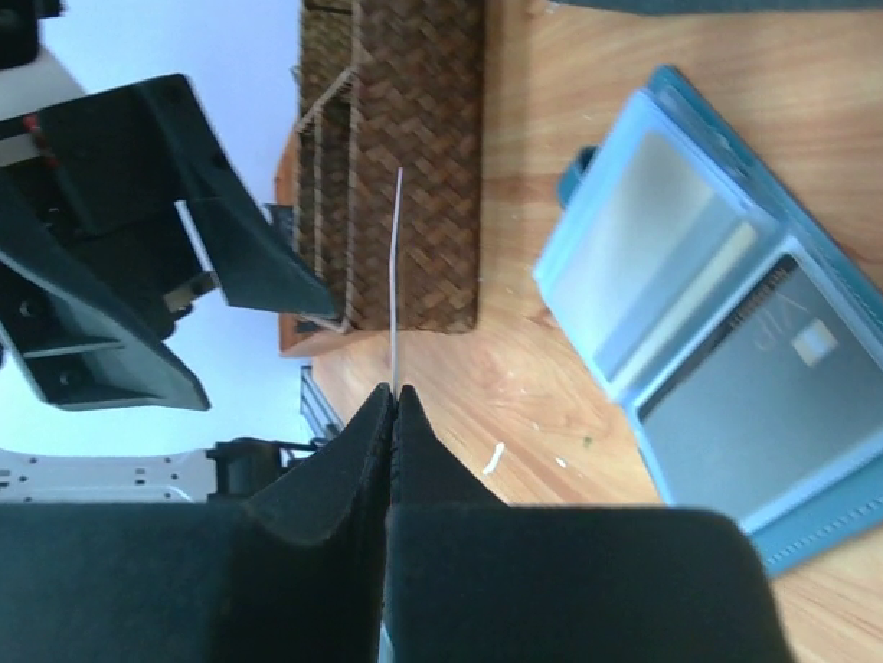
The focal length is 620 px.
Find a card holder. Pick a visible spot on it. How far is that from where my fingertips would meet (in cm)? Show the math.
Where the fingertips would meet: at (395, 395), depth: about 14.9 cm
Card holder: at (810, 424), depth: about 16.7 cm
Forward = object depth - fingertip depth = 16.7 - 14.9 = 1.8 cm
Right of the fingertips: about 11.2 cm
Down from the fingertips: about 1.1 cm
Distance = sqrt(forward^2 + right^2 + down^2) = sqrt(1.8^2 + 11.2^2 + 1.1^2) = 11.4 cm
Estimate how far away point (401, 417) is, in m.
0.118
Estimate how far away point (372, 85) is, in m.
0.343
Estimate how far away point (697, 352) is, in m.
0.206
